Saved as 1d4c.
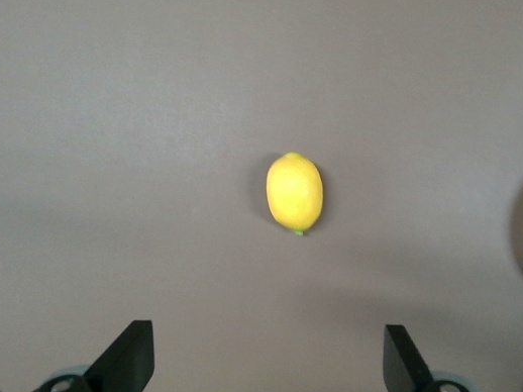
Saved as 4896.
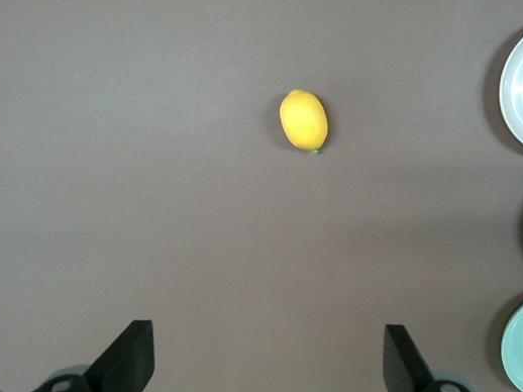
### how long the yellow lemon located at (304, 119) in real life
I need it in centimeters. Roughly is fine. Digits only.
9

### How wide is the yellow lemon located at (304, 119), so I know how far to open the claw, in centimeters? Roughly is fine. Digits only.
6

